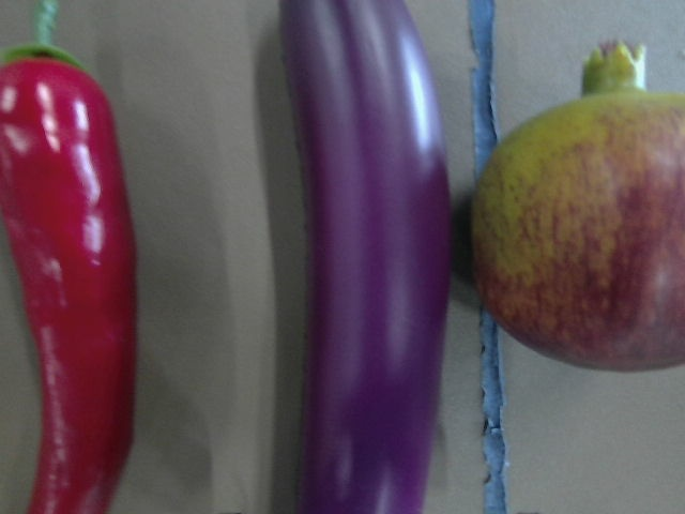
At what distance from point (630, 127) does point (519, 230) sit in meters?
0.033

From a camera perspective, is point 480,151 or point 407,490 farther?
point 480,151

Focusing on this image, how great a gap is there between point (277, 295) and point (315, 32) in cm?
8.0

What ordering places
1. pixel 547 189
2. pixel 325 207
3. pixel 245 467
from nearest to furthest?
1. pixel 547 189
2. pixel 325 207
3. pixel 245 467

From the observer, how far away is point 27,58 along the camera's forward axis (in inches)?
5.20

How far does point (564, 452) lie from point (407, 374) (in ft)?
0.290

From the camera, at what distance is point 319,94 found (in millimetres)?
138

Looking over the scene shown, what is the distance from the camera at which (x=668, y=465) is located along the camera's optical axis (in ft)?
0.618

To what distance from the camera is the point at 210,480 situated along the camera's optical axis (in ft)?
0.533

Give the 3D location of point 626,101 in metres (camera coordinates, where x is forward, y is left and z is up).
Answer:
(0.117, -0.067, 0.037)

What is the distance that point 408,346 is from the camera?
0.134 m

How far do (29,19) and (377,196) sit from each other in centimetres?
12.1

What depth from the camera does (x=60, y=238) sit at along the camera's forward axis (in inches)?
5.03

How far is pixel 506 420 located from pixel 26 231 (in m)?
0.162

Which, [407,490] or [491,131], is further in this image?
[491,131]

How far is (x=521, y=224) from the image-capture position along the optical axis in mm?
125

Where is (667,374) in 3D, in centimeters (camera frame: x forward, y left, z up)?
(18.8, -12.3, -4.3)

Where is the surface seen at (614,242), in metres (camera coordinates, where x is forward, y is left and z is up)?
(0.108, -0.059, 0.004)

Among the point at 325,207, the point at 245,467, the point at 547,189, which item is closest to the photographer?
the point at 547,189

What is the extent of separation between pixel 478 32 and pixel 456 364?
0.117 m

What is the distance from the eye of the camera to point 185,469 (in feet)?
0.529

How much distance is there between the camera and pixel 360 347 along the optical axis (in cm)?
13.4

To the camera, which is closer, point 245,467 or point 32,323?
point 32,323
